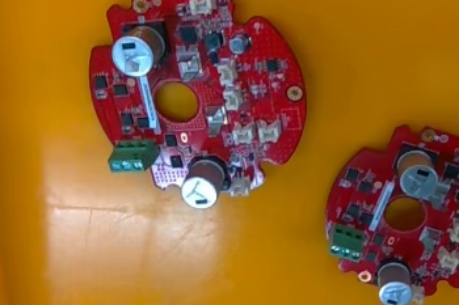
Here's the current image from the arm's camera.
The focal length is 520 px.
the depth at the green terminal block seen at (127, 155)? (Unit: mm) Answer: About 217 millimetres
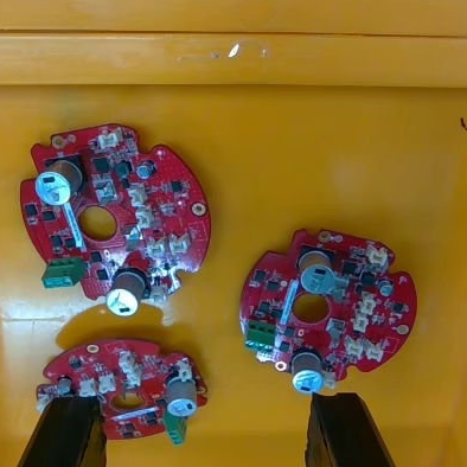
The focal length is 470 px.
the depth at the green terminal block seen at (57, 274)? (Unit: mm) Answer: About 223 millimetres
